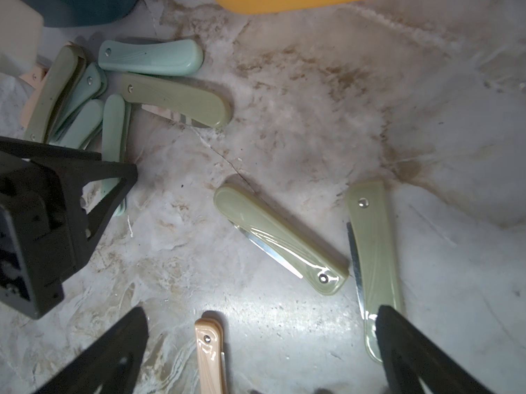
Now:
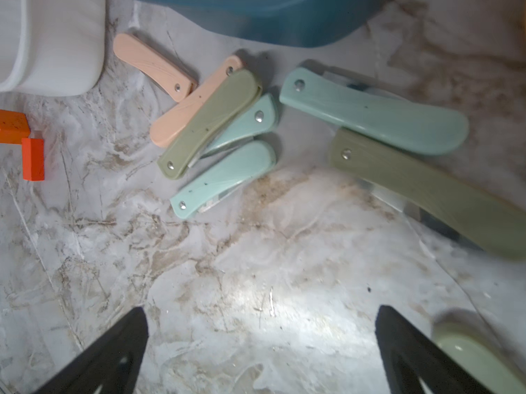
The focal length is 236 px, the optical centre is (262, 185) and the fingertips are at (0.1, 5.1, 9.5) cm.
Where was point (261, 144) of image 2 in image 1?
[95, 101]
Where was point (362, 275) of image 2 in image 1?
[176, 177]
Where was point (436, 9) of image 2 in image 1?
out of view
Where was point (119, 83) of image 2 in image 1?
out of view
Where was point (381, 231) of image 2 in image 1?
[179, 140]
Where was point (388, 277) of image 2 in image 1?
[190, 171]
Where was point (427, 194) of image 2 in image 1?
[172, 100]
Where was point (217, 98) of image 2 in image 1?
[54, 72]
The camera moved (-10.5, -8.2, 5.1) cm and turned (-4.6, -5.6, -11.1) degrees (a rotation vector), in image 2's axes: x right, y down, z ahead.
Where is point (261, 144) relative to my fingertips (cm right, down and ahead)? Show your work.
Match in image 1: (95, 101)
Lens distortion: small
Corrected for the turn = (95, 101) rotated by (4.6, 5.6, 11.1) degrees = (142, 57)
Disparity in x = 142 - 261 = -119 px
Pixels from centre = 142 - 262 = -120 px
Depth = (focal length × move right - pixels from centre × move ahead) / disparity = (236 × (-10.5) - (-120) × 5.1) / (-119) = (-2478 - (-612)) / (-119) = -1866 / (-119) = 15.7 cm
Right of the camera = (x - centre x) × depth / focal length = (261 - 262) × 15.7 / 236 = -0.1 cm
Down from the camera = (y - centre y) × depth / focal length = (144 - 185) × 15.7 / 236 = -2.7 cm
From the fingertips = (right, down, depth) - fingertips = (-0.1, -2.7, 15.7) - (0.1, 5.1, 9.5) = (-0.2, -7.8, 6.2) cm
Is that point where the fingertips would close? no
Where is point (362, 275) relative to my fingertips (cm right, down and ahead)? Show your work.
Match in image 1: (176, 177)
Lens distortion: small
Corrected for the turn = (176, 177) rotated by (4.6, 5.6, 11.1) degrees = (205, 145)
Disparity in x = 205 - 362 = -157 px
Pixels from centre = 205 - 262 = -57 px
Depth = (focal length × move right - pixels from centre × move ahead) / disparity = (236 × (-10.5) - (-57) × 5.1) / (-157) = (-2478 - (-290.7)) / (-157) = -2187.3 / (-157) = 13.9 cm
Right of the camera ≈ 5.9 cm
Down from the camera ≈ 4.9 cm
From the fingertips = (right, down, depth) - fingertips = (5.9, 4.9, 13.9) - (0.1, 5.1, 9.5) = (5.8, -0.2, 4.4) cm
Is that point where the fingertips would close? no
